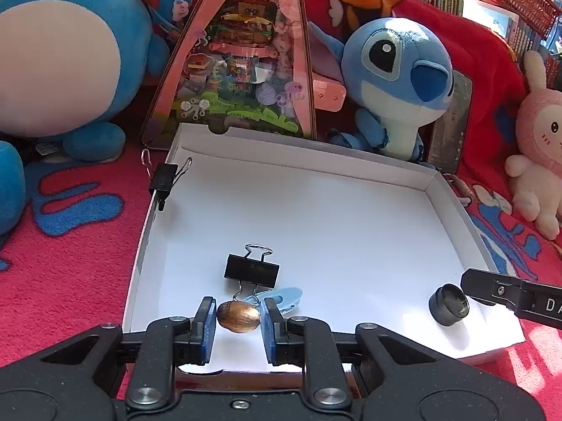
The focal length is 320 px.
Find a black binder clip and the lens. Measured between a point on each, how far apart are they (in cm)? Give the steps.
Black binder clip: pixel (252, 267), depth ≈ 19.6 cm
Lens: pixel (449, 304), depth ≈ 20.2 cm
Gap in the image plane ≈ 16.1 cm
Depth gap = 20.2 - 19.6 = 0.6 cm
Total distance = √(gap in the image plane² + depth gap²) = √(16.1² + 0.6²) = 16.1 cm
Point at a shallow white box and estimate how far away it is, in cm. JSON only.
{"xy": [327, 216], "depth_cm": 27.3}
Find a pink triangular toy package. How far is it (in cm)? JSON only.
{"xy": [242, 60], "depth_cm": 26.4}
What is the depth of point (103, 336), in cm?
8.7
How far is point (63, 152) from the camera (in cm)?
27.5
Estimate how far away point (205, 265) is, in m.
0.21
